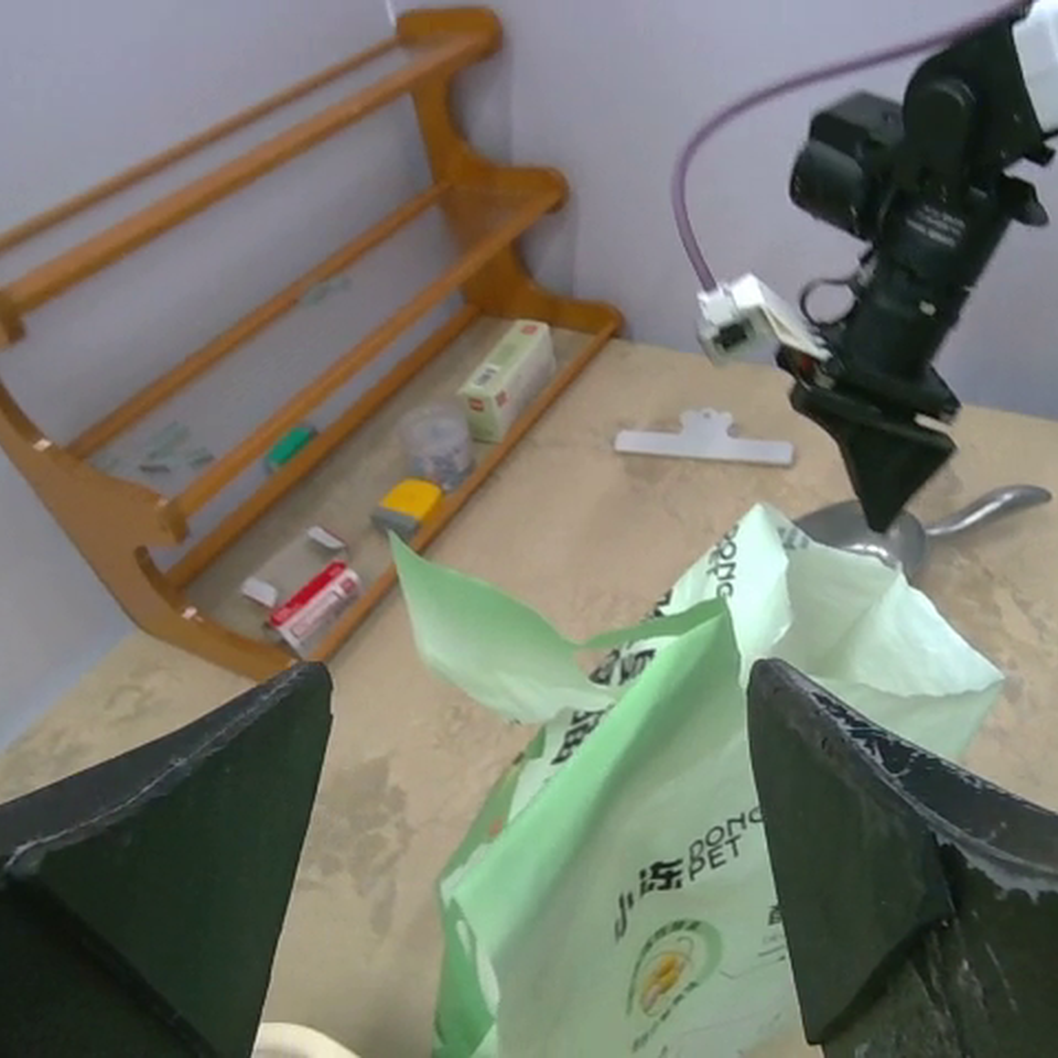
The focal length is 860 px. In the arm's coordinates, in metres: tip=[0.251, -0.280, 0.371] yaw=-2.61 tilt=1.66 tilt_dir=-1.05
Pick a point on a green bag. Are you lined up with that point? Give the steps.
Green bag: pixel (609, 913)
Going straight down, the gripper lands at: (645, 1031)
Error right in the picture: about -0.003 m
Error up in the picture: about 0.012 m
Picture right, in the arm's axes = (cos(yaw), sin(yaw)) = (cos(-2.61), sin(-2.61)) = (-0.862, -0.507)
Picture up, in the arm's axes = (-sin(yaw), cos(yaw)) = (0.507, -0.862)
Move = error right * picture right + error up * picture up = -0.003 * (-0.862, -0.507) + 0.012 * (0.507, -0.862) = (0.009, -0.009) m
Target = tip + move = (0.251, -0.280) + (0.009, -0.009) = (0.260, -0.289) m
Length of the move = sqrt(0.009^2 + (-0.009)^2) = 0.013 m
Lined up (within 0.02 m)? 0.013 < 0.02, so yes
